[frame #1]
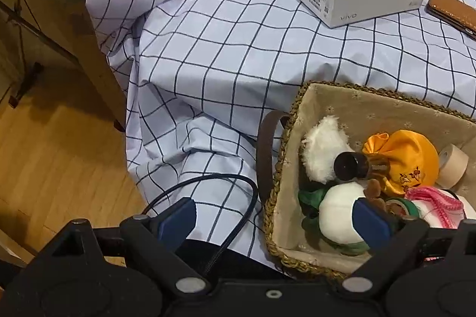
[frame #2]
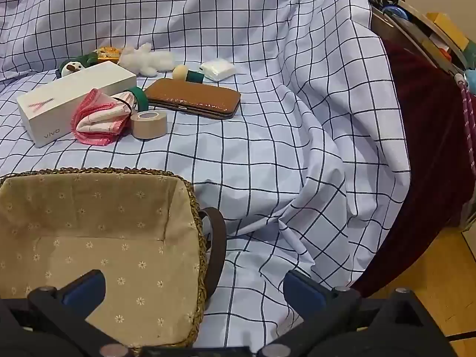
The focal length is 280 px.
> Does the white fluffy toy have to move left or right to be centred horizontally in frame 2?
right
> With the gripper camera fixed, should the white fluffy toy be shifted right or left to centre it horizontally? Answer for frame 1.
left
